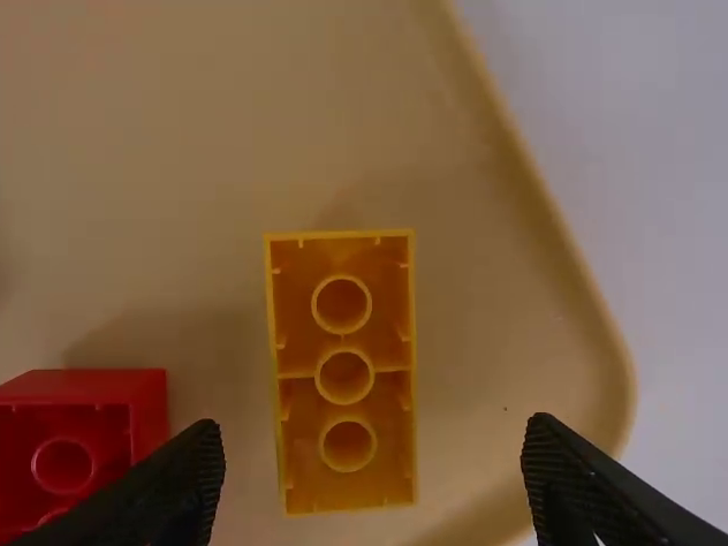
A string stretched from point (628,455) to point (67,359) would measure 16 centimeters.
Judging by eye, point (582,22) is 12 centimeters from the camera.
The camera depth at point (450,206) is 12 centimeters.
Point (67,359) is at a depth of 12 centimeters.
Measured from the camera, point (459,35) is 11 centimeters away.
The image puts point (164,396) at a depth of 12 centimeters.
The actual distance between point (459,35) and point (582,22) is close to 4 centimeters.
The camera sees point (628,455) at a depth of 13 centimeters.
